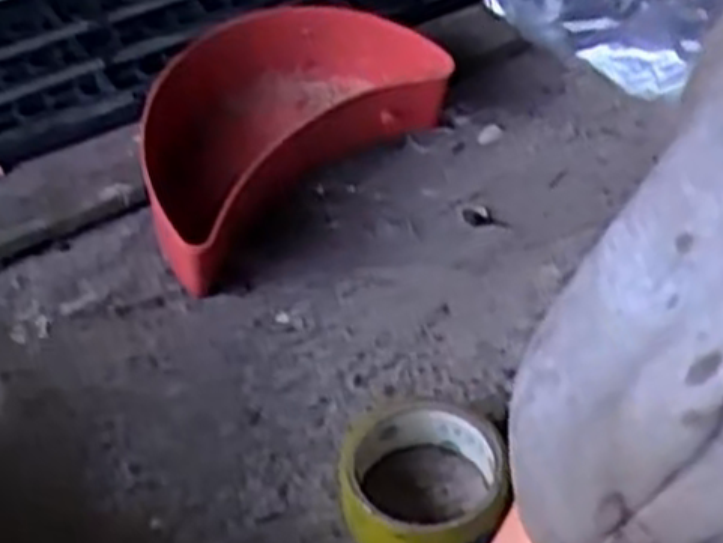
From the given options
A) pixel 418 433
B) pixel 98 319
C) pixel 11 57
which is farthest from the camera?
pixel 11 57

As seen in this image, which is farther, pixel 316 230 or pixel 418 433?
pixel 316 230

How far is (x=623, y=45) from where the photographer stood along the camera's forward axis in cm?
84.4

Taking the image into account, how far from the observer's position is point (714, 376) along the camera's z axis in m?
0.32

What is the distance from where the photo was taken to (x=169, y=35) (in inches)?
35.73

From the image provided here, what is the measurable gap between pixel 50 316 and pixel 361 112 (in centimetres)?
25.9

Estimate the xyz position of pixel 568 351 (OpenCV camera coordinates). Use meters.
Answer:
(0.072, 0.027, 0.398)

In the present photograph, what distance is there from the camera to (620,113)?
902mm

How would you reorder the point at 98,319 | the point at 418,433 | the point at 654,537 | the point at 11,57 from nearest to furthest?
the point at 654,537 → the point at 418,433 → the point at 98,319 → the point at 11,57

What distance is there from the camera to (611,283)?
0.38 metres

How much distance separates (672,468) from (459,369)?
411 millimetres

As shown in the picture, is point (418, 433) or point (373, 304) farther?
point (373, 304)

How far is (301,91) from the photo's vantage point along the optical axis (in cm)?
88.5

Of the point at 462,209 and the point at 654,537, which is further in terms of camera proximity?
the point at 462,209

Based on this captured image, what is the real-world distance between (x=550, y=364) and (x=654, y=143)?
1.769 feet

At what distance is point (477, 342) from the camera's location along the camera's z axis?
77.9cm

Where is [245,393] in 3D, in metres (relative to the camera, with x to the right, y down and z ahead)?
(-0.075, 0.079, 0.749)

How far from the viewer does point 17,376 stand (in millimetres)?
755

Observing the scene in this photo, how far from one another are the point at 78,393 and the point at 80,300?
0.260ft

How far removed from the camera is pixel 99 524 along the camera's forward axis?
0.68 metres

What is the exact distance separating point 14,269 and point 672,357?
1.875 ft

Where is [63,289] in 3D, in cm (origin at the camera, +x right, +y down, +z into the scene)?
(-20.7, 1.3, 80.2)

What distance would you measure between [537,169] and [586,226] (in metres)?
0.06
